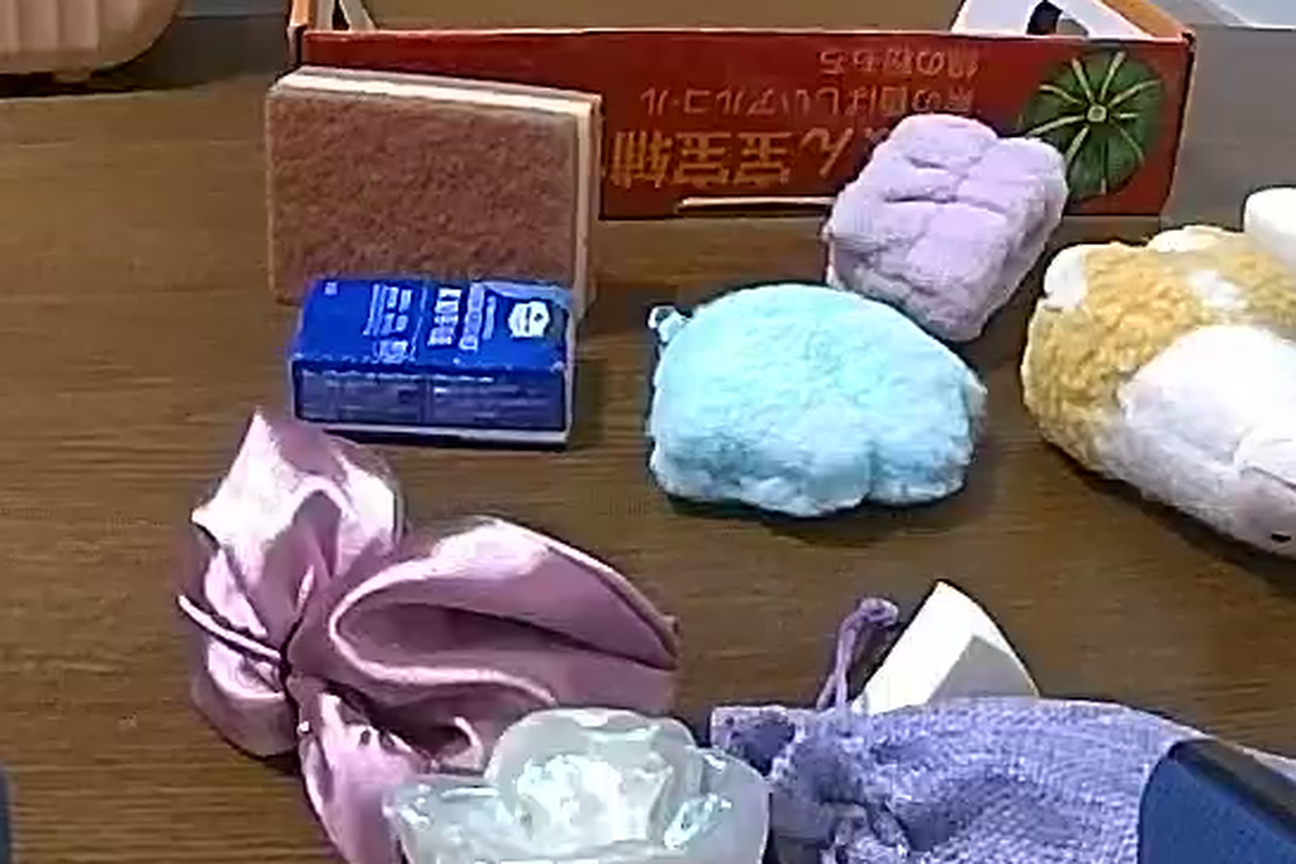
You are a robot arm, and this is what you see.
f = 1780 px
**With respect to the camera, is the sponge moved farther or closer when it's brought to the lilac drawstring pouch?
[A] closer
[B] farther**
[A] closer

**Hey, the place where the cardboard box @ <739, 43> is: how would the sponge @ <397, 174> have to move to get there, in the camera's left/right, up/down and forward/back?
[A] 11 centimeters to the left, then 5 centimeters down, then 7 centimeters forward
[B] 11 centimeters to the right, then 5 centimeters up, then 7 centimeters forward
[C] 11 centimeters to the right, then 5 centimeters down, then 7 centimeters forward
[D] 11 centimeters to the left, then 5 centimeters up, then 7 centimeters forward**
[B] 11 centimeters to the right, then 5 centimeters up, then 7 centimeters forward

**The direction from the blue carton @ <397, 354> to the cardboard box @ <739, 43> in the image: down or up?
[A] up
[B] down**
[A] up

**On the image's horizontal axis, does the blue carton @ <397, 354> fall left or right of the lilac drawstring pouch?
[A] right
[B] left**
[B] left

**Which is it for the lilac drawstring pouch to reach the blue carton @ <397, 354>: farther from the camera, or closer to it?
[A] farther
[B] closer**
[A] farther

